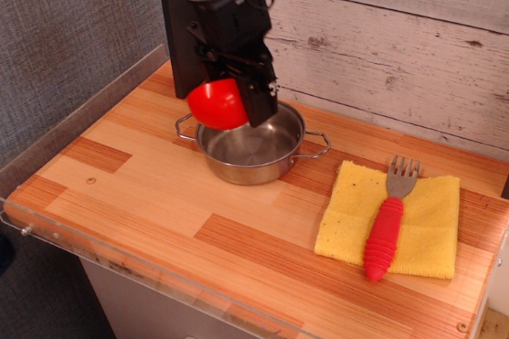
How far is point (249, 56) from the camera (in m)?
0.40
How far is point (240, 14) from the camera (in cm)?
40.9
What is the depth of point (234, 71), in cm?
43.8
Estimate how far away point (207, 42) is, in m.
0.43
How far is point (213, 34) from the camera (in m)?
0.41
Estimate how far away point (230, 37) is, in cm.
41.2
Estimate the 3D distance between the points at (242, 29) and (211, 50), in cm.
3.0
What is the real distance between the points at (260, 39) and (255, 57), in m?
0.02
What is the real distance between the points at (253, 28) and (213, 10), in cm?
3.9
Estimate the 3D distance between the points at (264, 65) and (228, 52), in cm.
3.2
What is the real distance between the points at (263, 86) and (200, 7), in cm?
7.2
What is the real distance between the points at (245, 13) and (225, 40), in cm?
2.5
